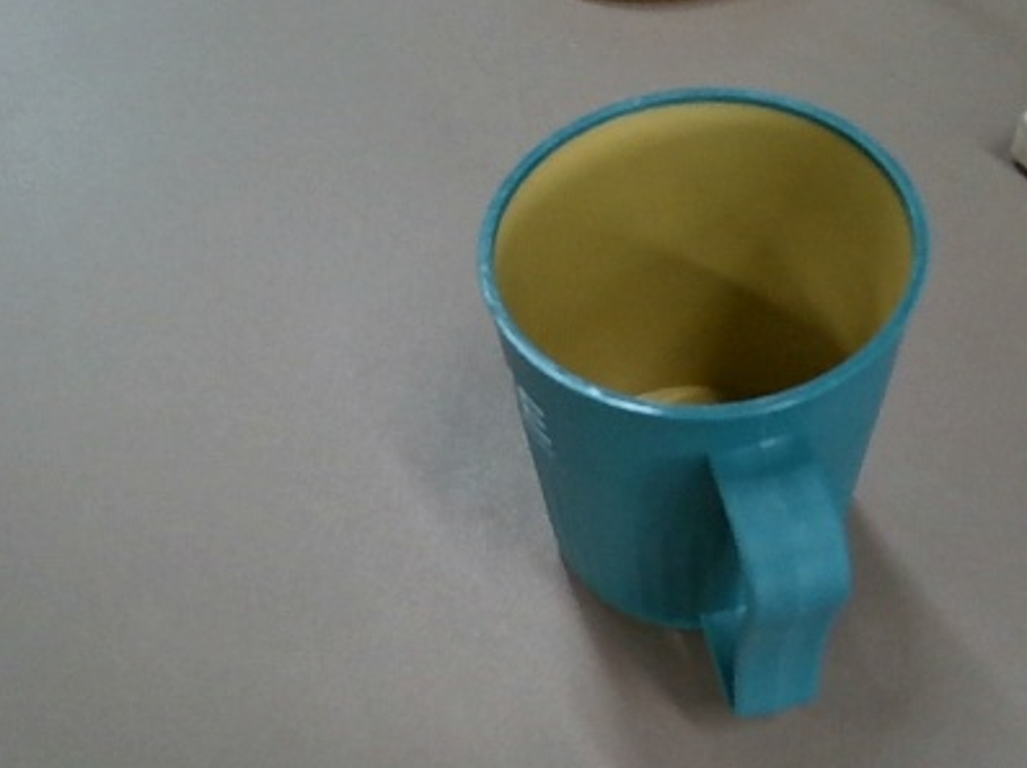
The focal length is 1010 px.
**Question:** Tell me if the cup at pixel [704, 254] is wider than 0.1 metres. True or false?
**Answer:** false

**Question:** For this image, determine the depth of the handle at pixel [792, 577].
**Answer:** 0.168 metres

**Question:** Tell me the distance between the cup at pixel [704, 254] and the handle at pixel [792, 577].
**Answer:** 0.104 metres

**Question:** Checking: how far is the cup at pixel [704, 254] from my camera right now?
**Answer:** 0.243 metres

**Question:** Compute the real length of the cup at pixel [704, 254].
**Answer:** 0.118 metres

